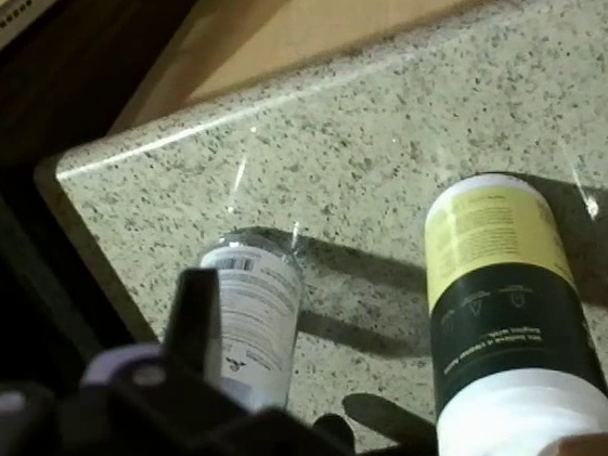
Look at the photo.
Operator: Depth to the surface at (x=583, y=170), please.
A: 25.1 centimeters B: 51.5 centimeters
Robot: B
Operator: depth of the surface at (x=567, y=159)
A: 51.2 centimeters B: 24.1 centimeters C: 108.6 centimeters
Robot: A
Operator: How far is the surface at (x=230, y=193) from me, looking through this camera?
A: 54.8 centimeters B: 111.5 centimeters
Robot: A
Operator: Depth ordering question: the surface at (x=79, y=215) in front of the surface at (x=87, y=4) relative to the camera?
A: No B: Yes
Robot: B
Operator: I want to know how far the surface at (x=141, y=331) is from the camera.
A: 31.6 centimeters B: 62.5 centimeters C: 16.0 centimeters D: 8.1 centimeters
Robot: B
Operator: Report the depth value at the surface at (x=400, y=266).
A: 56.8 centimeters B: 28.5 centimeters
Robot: A
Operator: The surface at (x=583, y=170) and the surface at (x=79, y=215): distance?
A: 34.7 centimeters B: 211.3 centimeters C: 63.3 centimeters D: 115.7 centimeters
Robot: A
